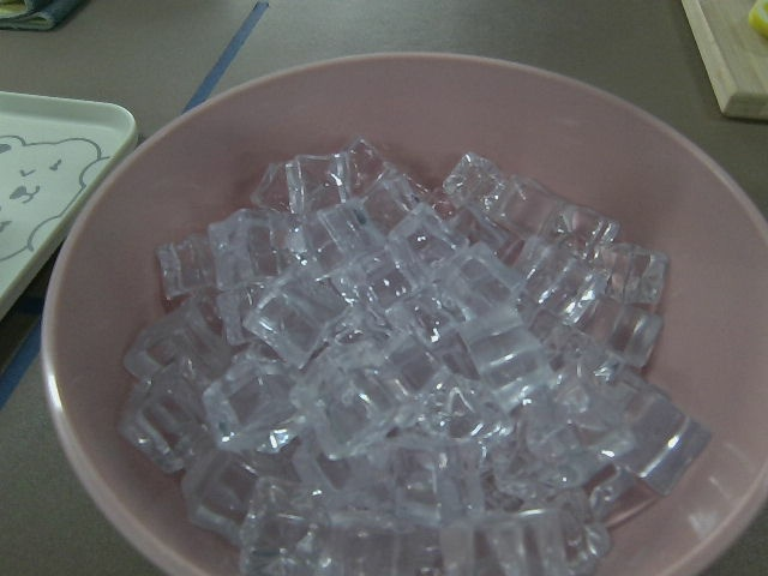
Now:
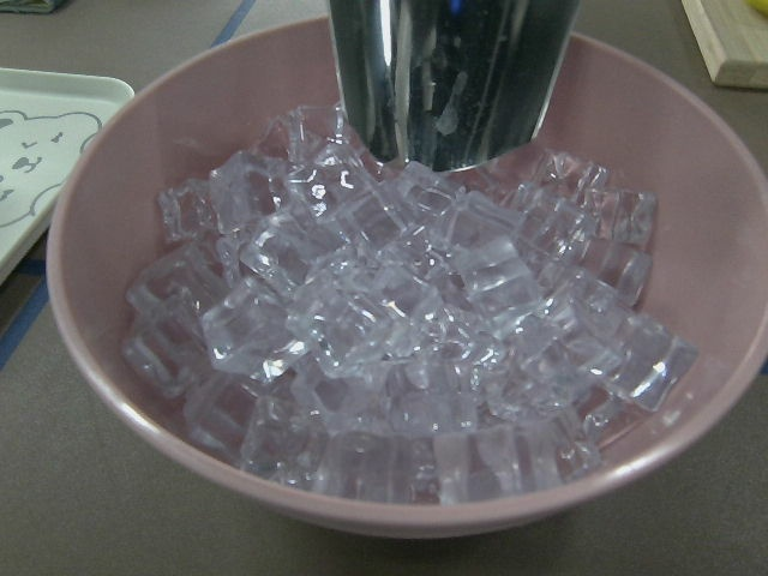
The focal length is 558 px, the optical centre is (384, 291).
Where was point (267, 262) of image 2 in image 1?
[270, 326]
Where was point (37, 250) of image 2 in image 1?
[35, 287]
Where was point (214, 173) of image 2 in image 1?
[215, 226]
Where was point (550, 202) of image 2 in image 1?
[559, 259]
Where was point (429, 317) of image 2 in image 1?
[434, 388]
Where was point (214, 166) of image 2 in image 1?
[215, 216]
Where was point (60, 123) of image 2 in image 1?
[59, 149]
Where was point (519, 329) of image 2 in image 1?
[526, 400]
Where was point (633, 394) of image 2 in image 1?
[643, 473]
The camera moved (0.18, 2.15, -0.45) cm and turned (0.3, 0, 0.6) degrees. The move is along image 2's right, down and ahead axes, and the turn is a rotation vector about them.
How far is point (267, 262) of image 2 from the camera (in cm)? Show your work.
In image 1: (270, 326)
Lens distortion: small
With the camera's turn undone = (270, 326) rotated by (-0.3, 0, -0.6) degrees = (270, 330)
Shift in y = 330 − 262 = 68 px
Pixels from centre = 330 − 291 = 39 px
Depth = (focal length × move down − pixels from centre × move ahead) / shift = (558 × 2.15 − 39 × (-0.45)) / 68 = (1199.7 − (-17.55)) / 68 = 1217.25 / 68 = 17.9 cm
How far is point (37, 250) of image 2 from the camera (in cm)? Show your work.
In image 1: (35, 287)
Lens distortion: small
With the camera's turn undone = (35, 287) rotated by (-0.3, 0, -0.6) degrees = (35, 294)
Shift in y = 294 − 250 = 44 px
Pixels from centre = 294 − 291 = 3 px
Depth = (focal length × move down − pixels from centre × move ahead) / shift = (558 × 2.15 − 3 × (-0.45)) / 44 = (1199.7 − (-1.35)) / 44 = 1201.05 / 44 = 27.3 cm
